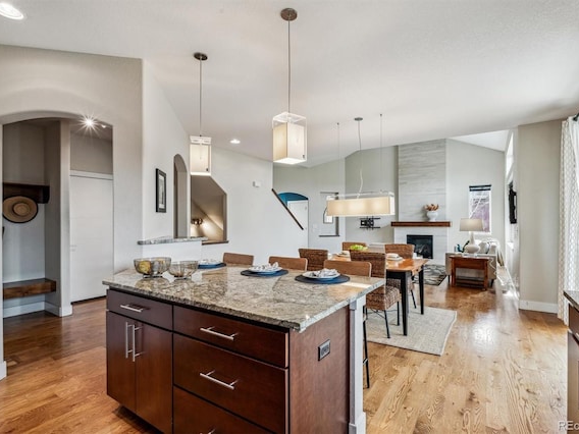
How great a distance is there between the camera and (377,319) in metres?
4.03

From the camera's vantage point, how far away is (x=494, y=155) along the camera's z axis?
8.35 metres

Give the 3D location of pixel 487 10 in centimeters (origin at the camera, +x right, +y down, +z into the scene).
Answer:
(131, -136, 205)

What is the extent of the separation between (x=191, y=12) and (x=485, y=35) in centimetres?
213

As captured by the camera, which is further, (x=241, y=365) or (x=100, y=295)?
(x=100, y=295)

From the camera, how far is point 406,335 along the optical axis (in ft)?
11.2

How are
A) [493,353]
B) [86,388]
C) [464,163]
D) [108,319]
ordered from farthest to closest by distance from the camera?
[464,163]
[493,353]
[86,388]
[108,319]

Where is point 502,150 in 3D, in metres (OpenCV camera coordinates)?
(5.63, -1.77, 8.24)

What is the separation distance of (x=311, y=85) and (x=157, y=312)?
2567 mm

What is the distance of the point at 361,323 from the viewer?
1.85 m

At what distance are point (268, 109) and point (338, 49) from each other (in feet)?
5.11

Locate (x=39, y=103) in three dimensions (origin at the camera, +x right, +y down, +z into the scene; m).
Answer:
(-2.01, -0.92, 2.61)

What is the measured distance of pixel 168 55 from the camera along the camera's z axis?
107 inches

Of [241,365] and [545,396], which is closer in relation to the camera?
[241,365]

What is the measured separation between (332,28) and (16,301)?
5.11 metres

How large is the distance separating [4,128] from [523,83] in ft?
20.2

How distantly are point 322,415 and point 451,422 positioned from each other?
1.06 metres

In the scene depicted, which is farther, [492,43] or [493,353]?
[493,353]

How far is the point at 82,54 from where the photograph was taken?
8.92 ft

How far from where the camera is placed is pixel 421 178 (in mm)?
8919

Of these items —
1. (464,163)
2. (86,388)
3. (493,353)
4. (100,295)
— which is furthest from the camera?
(464,163)

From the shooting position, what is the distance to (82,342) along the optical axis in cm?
340

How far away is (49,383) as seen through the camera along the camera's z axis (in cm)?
255
